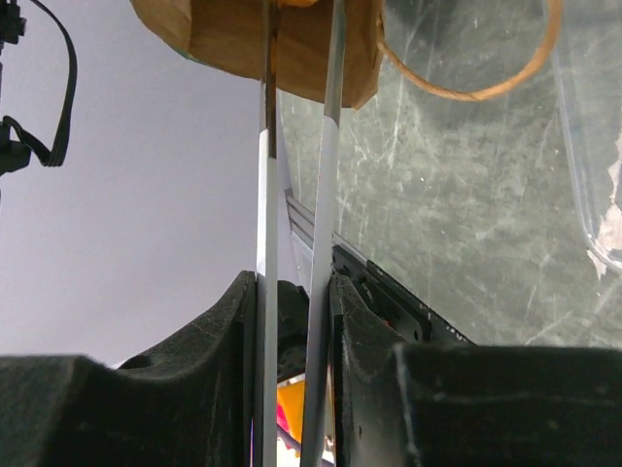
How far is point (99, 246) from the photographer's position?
24.61 inches

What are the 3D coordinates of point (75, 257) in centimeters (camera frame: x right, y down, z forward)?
(-34.4, 3.5, 61.7)

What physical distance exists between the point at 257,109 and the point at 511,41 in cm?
47.2

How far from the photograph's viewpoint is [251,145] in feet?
2.17

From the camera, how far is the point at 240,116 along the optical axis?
638 mm

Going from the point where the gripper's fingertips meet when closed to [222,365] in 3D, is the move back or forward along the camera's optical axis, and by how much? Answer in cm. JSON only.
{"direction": "back", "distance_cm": 7.2}

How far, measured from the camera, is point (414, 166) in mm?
338

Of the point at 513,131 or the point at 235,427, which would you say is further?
the point at 513,131

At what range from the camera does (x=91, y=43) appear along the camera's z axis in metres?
0.54

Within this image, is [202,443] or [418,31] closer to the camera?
[202,443]

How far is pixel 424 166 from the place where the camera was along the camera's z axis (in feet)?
1.06

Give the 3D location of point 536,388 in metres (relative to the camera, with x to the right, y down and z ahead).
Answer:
(0.017, 0.012, 0.032)

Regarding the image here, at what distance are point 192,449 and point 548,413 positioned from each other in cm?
5.0

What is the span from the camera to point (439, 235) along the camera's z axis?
1.083ft

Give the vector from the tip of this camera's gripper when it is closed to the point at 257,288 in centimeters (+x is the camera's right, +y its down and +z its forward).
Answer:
(-1.3, -0.1, -2.1)

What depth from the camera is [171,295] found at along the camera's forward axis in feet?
2.28

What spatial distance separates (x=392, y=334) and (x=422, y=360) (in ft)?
0.19

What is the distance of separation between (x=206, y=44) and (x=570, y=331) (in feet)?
0.87

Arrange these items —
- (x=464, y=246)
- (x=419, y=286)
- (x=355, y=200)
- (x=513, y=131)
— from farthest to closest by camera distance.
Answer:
(x=355, y=200) > (x=419, y=286) > (x=464, y=246) > (x=513, y=131)

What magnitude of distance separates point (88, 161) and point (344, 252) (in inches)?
14.70

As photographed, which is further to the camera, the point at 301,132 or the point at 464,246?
the point at 301,132

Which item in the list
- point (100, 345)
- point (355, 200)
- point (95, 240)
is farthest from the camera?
point (100, 345)

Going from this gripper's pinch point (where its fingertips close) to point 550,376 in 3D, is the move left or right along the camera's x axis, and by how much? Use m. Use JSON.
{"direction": "right", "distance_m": 0.022}

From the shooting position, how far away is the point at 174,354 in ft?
0.26

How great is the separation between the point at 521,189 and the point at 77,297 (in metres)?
0.63

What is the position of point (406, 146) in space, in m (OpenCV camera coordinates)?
(0.078, -0.070, 0.340)

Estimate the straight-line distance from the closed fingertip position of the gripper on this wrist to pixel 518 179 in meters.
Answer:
0.16
